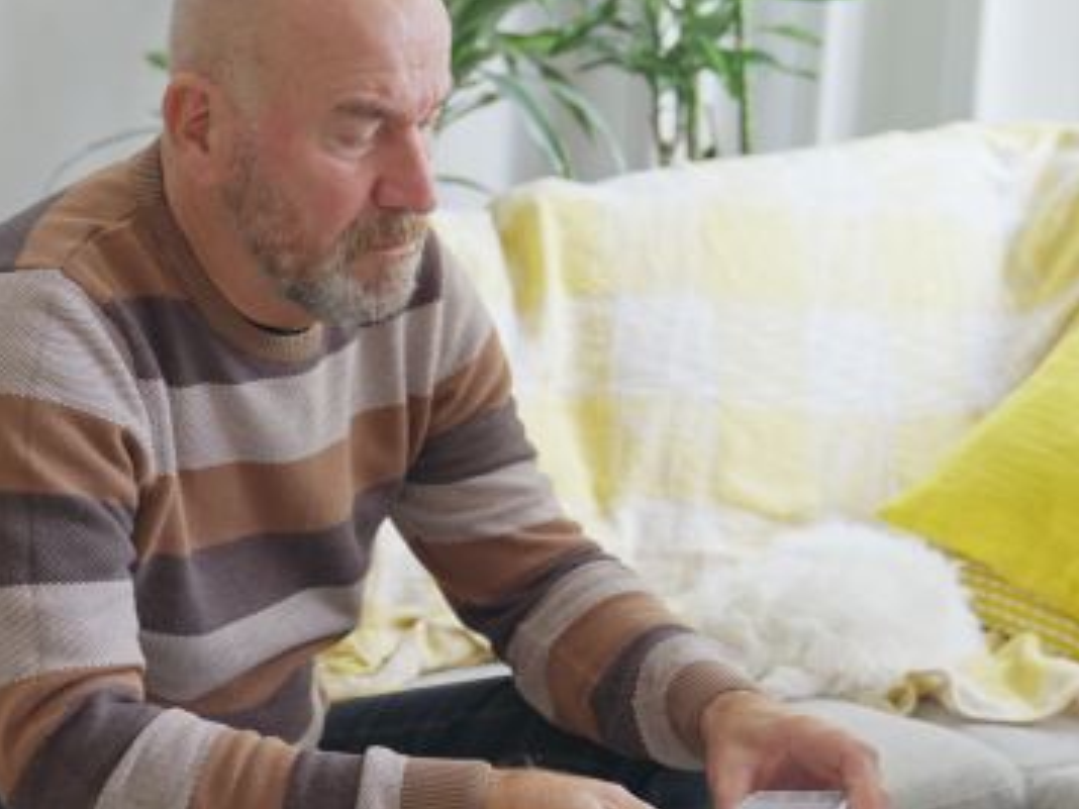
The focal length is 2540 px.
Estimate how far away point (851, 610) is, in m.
2.340
